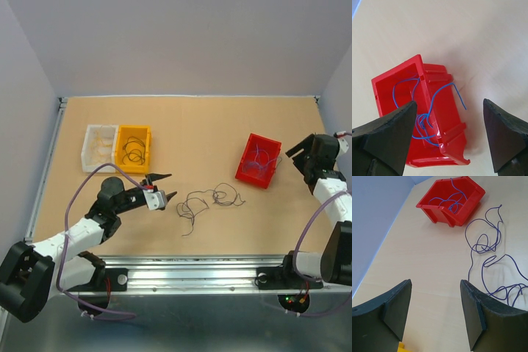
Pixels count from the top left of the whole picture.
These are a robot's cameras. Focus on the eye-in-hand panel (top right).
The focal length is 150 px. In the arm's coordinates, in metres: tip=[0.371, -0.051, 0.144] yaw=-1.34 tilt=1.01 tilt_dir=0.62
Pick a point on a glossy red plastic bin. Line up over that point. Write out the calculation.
Glossy red plastic bin: pixel (448, 114)
Where the gripper would land: (490, 96)
Offset right in the image ≈ -0.053 m
Offset up in the image ≈ -0.025 m
Image right, in the arm's axes = (cos(yaw), sin(yaw)) = (cos(-1.34), sin(-1.34)) = (0.229, -0.973)
Image up, in the arm's axes = (-sin(yaw), cos(yaw)) = (0.973, 0.229)
Move = offset right * image right + offset up * image up = -0.053 * (0.229, -0.973) + (-0.025) * (0.973, 0.229) = (-0.036, 0.046) m
Target = tip + move = (0.371, -0.051) + (-0.036, 0.046) = (0.335, -0.005) m
Distance to move = sqrt((-0.036)^2 + 0.046^2) = 0.058 m
Lined up before the move (within 0.02 m)? 0.058 >= 0.02, so no
